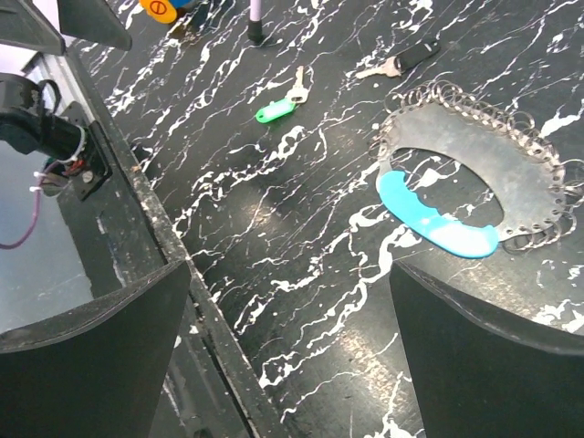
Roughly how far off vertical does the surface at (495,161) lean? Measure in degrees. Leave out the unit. 89
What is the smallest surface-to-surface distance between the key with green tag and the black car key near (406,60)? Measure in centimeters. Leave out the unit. 12
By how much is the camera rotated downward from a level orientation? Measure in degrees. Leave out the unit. 61
